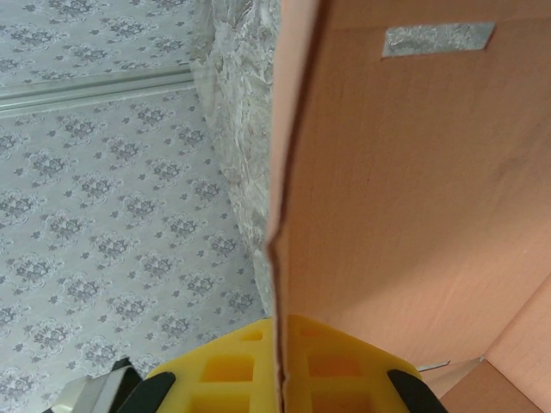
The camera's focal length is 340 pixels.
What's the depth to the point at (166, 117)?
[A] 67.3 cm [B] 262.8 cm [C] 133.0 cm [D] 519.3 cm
[A] 67.3 cm
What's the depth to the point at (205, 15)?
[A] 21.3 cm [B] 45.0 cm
[B] 45.0 cm
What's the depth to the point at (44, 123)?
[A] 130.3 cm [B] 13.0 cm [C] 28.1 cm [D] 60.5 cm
[D] 60.5 cm
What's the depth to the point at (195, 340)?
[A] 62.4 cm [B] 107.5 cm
[A] 62.4 cm
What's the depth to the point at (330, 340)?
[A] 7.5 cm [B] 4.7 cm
[A] 7.5 cm
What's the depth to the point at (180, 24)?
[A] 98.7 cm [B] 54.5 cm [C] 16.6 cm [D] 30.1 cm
[B] 54.5 cm
